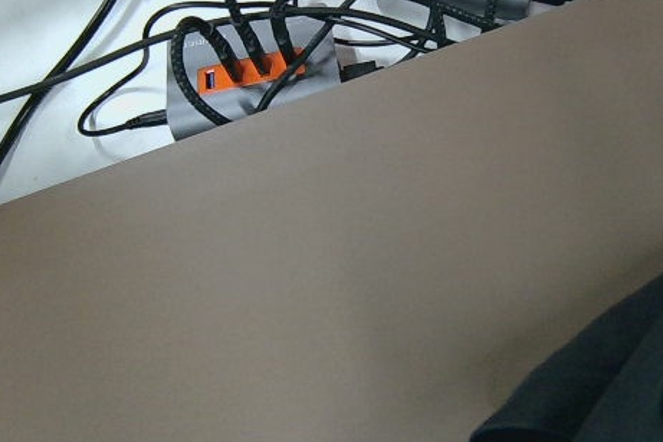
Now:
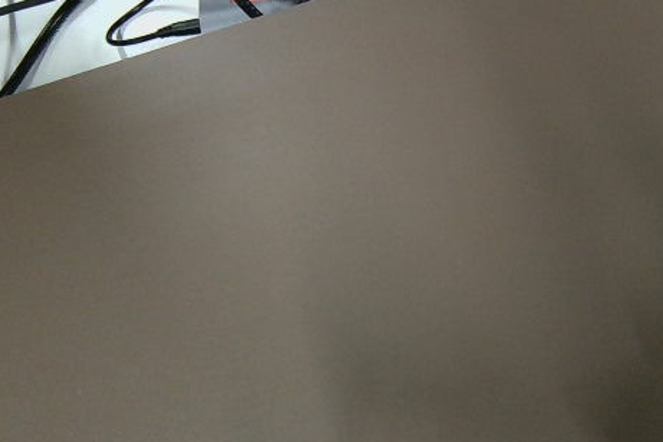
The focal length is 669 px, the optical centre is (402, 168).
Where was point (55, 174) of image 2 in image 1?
[18, 297]
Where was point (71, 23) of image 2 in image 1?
[43, 109]
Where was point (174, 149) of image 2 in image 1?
[134, 269]
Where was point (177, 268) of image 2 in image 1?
[137, 397]
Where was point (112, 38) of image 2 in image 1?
[84, 126]
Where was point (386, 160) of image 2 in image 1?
[343, 281]
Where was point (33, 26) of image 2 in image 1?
[8, 112]
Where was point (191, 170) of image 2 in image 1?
[151, 292]
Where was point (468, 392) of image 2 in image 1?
out of view
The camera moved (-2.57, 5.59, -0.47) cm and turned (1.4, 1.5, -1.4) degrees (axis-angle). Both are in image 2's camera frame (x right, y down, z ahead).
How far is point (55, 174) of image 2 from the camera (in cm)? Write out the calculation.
Match in image 1: (18, 297)
Lens distortion: small
With the camera's turn undone = (18, 297) rotated by (-1.4, -1.5, 1.4) degrees = (-11, 306)
Parallax in y = 306 − 174 = 132 px
Pixels from centre = 306 − 168 = 138 px
Depth = (focal length × move down − pixels from centre × move ahead) ÷ parallax = (669 × 5.59 − 138 × (-0.47)) ÷ 132 = (3739.71 − (-64.86)) ÷ 132 = 3804.57 ÷ 132 = 28.8 cm
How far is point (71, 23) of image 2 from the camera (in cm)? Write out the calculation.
Match in image 1: (43, 109)
Lens distortion: small
With the camera's turn undone = (43, 109) rotated by (-1.4, -1.5, 1.4) degrees = (22, 116)
Parallax in y = 116 − 23 = 93 px
Pixels from centre = 116 − 168 = -52 px
Depth = (focal length × move down − pixels from centre × move ahead) ÷ parallax = (669 × 5.59 − (-52) × (-0.47)) ÷ 93 = (3739.71 − 24.44) ÷ 93 = 3715.27 ÷ 93 = 39.9 cm
